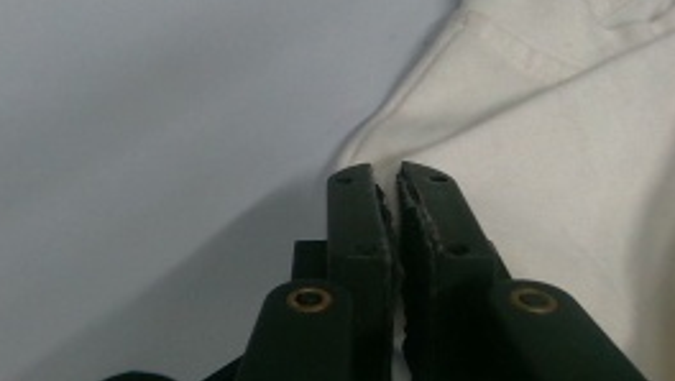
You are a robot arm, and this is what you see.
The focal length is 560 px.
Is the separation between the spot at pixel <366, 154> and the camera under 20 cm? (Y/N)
Y
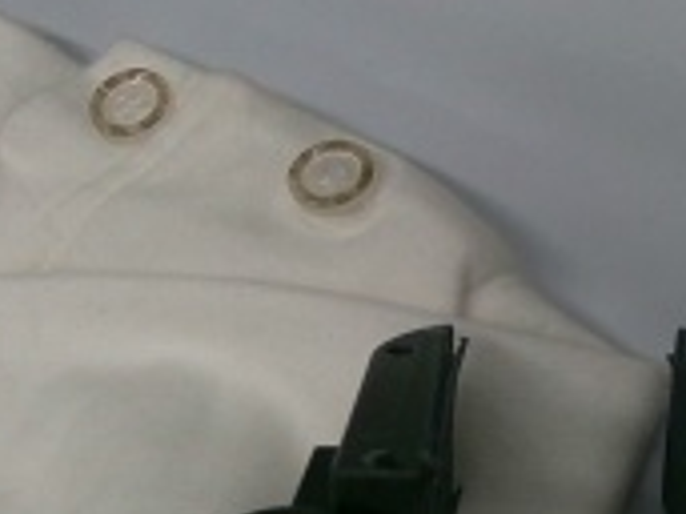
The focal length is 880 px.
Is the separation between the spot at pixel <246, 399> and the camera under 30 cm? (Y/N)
Y
